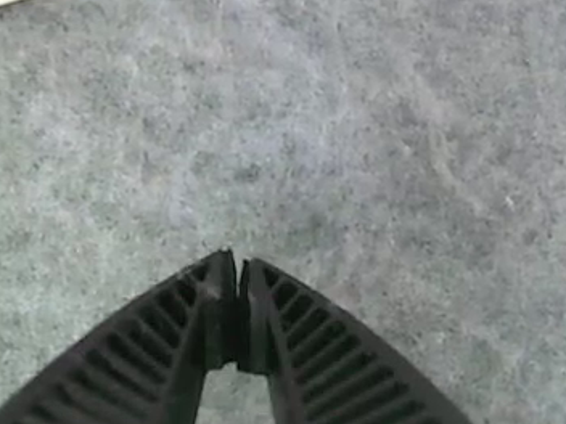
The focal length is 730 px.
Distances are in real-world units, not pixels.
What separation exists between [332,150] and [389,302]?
0.121 ft

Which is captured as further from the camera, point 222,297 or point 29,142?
point 29,142

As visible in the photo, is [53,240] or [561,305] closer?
[53,240]

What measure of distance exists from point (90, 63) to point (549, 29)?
11.2 cm

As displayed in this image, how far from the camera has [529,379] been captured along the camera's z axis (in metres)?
0.172

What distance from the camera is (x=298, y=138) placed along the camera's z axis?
0.544 feet

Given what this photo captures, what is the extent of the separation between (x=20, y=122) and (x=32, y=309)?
0.039m

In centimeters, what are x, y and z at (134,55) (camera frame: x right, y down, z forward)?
(-3.3, -3.5, 16.0)

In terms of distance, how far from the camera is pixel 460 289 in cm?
17.1

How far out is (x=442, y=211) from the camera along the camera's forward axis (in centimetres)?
17.1

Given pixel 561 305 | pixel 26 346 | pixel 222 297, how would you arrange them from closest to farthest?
pixel 222 297
pixel 26 346
pixel 561 305

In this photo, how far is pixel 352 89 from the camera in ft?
0.556

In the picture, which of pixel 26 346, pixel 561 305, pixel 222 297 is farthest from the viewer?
pixel 561 305

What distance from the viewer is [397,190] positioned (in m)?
0.170

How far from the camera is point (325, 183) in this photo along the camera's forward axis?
0.166m

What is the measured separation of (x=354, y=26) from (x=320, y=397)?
100 mm

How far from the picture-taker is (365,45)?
0.561ft

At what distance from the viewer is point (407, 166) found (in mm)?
170

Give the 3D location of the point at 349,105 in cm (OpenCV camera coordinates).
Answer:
(1.6, -2.5, 16.9)

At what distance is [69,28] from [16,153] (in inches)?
1.17

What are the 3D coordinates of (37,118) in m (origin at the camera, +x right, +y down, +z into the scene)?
(-0.052, -0.020, 0.155)

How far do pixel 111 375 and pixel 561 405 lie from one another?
115mm
